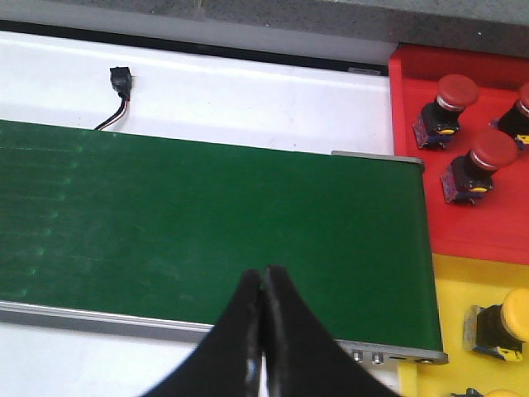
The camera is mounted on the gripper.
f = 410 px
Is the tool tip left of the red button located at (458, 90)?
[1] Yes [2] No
[1]

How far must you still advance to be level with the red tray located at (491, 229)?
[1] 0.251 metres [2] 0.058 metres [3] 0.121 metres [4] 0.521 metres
[1]

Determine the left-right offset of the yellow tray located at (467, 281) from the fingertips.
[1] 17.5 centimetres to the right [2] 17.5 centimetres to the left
[1]

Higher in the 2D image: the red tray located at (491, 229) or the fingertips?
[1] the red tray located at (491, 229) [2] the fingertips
[1]

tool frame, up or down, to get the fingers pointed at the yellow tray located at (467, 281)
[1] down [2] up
[1]

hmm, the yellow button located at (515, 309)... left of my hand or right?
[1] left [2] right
[2]

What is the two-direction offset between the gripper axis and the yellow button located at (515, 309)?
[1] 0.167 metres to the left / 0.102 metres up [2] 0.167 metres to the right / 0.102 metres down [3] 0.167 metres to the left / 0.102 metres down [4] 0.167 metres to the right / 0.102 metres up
[2]

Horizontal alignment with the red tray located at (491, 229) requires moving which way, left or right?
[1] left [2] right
[2]

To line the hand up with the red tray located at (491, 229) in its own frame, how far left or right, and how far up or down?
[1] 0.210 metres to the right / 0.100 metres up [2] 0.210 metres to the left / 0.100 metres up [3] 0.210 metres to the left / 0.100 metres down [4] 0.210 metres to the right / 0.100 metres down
[4]

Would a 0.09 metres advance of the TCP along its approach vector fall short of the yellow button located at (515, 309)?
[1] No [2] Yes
[2]

